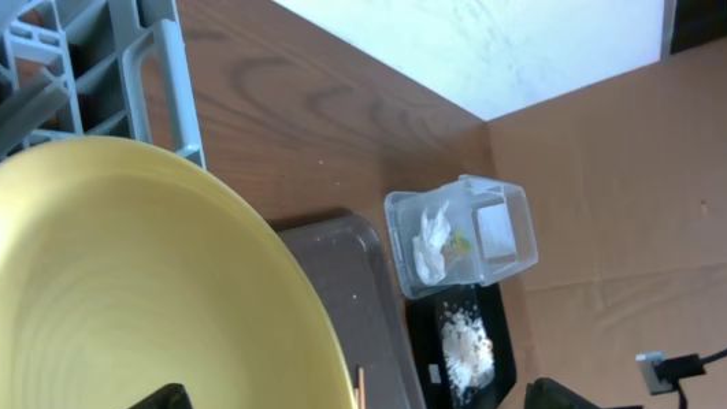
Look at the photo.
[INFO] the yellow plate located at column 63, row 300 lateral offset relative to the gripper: 11 centimetres left
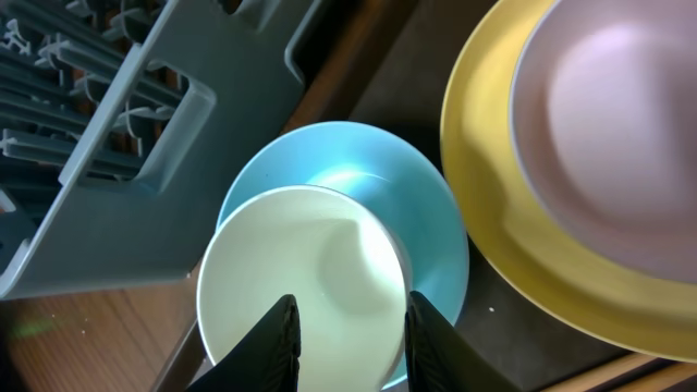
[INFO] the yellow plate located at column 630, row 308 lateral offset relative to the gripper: 13 centimetres right
